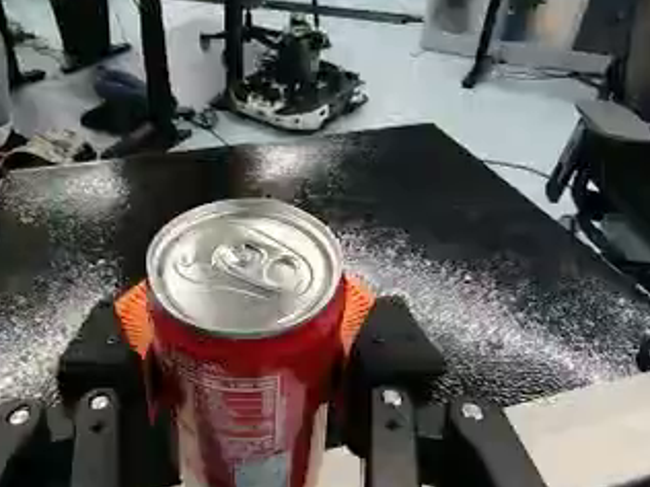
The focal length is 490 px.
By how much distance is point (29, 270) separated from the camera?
33.1cm

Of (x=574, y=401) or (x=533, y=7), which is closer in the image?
(x=574, y=401)

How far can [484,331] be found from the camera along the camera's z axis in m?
0.341

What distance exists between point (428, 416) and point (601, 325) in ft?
0.879

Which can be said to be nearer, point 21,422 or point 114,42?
point 21,422

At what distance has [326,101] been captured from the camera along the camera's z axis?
7.722 feet

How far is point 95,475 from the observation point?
10.6 cm

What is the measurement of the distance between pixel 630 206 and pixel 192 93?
2.154 metres

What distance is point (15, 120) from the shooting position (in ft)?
7.378

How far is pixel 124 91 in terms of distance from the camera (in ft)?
8.430

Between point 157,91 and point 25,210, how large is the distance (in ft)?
6.162

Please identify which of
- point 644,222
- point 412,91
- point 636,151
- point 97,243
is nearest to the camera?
point 97,243

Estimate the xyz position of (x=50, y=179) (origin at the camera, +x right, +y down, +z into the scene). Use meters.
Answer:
(-0.256, -0.059, 0.424)

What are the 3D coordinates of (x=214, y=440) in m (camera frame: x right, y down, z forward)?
(-0.031, 0.055, 0.140)

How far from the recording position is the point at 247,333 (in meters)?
0.120

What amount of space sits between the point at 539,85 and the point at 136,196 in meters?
3.123

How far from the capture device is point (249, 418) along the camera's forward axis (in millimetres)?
135
